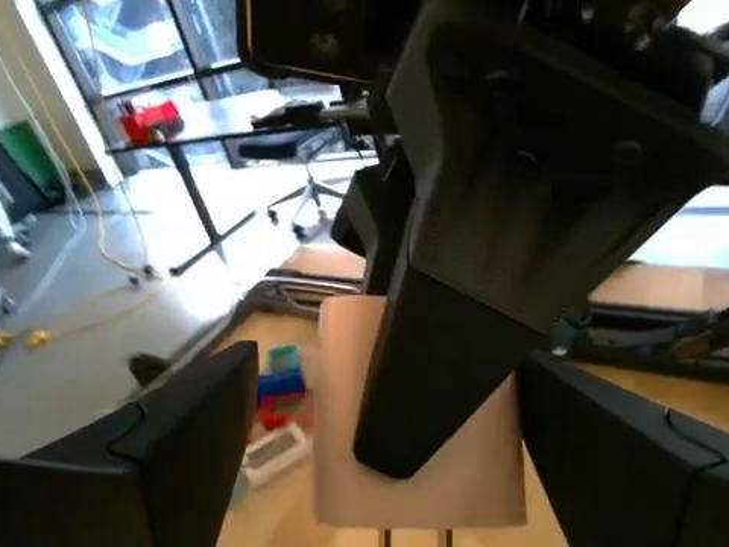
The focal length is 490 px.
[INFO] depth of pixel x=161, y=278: 2845 mm
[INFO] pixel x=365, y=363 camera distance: 102 mm
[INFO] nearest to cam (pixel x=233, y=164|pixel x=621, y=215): Pixel x=621, y=215
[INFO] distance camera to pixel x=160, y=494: 61 mm
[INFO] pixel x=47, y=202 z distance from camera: 4665 mm
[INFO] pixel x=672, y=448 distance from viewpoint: 64 mm
